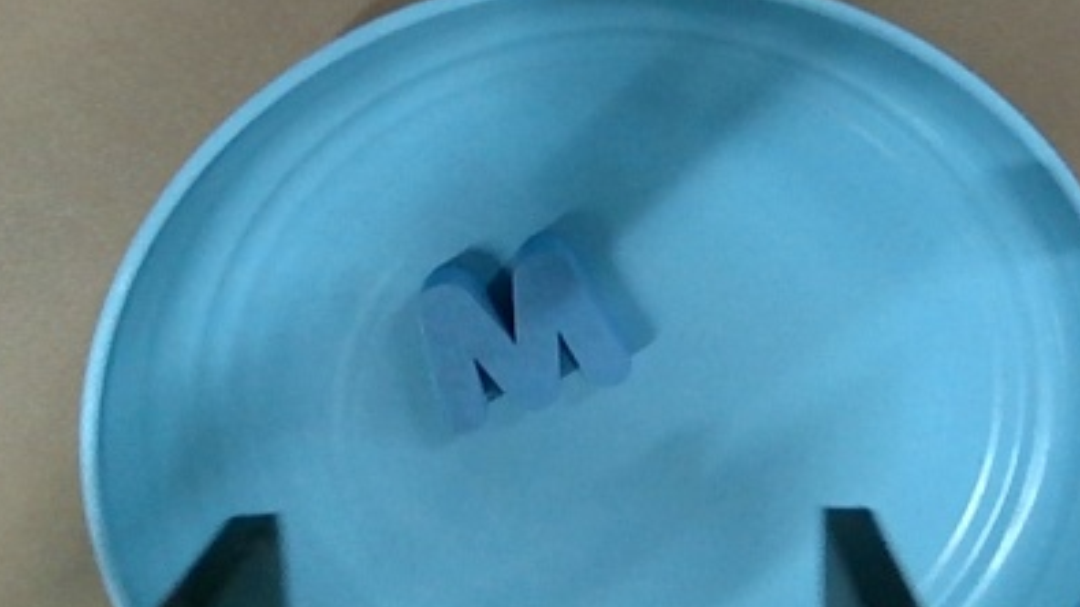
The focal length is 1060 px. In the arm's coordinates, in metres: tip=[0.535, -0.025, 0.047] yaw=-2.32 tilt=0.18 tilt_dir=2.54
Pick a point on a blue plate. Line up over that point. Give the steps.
Blue plate: at (865, 282)
Spot straight below the gripper: (559, 398)
Gap right in the image ≈ 0.061 m
Gap up in the image ≈ 0.018 m
Image right, in the arm's axes = (cos(yaw), sin(yaw)) = (cos(-2.32), sin(-2.32)) = (-0.681, -0.732)
Image up, in the arm's axes = (-sin(yaw), cos(yaw)) = (0.732, -0.681)
Move = gap right × image right + gap up × image up = 0.061 × (-0.681, -0.732) + 0.018 × (0.732, -0.681) = (-0.028, -0.057) m
Target = tip + move = (0.535, -0.025) + (-0.028, -0.057) = (0.507, -0.082) m
Length of the move = √((-0.028)² + (-0.057)²) = 0.064 m
Lined up before moving (within 0.02 m)? 0.064 ≥ 0.02, so no
